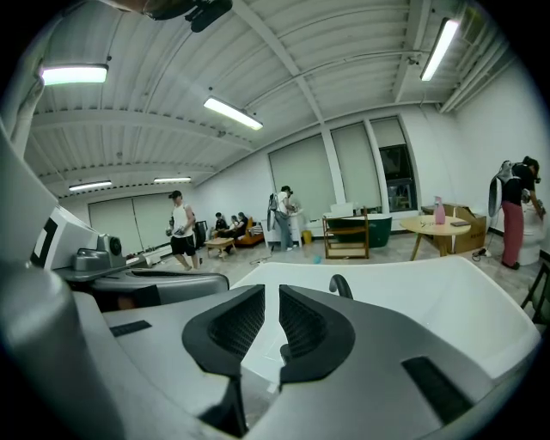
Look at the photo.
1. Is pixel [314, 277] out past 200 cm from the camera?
No
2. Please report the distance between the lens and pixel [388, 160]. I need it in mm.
Around 2124 mm
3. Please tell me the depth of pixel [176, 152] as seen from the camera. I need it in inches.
Around 99 in
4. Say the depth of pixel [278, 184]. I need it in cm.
Around 349 cm
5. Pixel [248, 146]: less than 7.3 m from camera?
Yes
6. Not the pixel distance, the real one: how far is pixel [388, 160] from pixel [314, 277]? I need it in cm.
Around 306 cm
